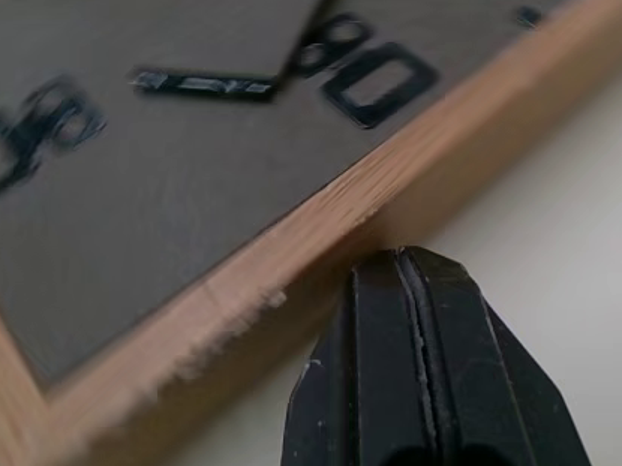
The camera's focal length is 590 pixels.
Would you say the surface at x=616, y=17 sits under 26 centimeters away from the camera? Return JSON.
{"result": true}
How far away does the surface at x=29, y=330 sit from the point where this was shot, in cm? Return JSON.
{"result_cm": 9.0}
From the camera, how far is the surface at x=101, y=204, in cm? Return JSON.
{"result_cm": 10.2}
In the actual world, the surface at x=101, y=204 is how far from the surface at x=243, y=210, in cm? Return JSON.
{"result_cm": 2.6}
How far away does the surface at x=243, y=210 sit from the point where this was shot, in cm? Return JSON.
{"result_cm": 9.5}
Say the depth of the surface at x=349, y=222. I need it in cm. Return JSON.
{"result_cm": 9.0}
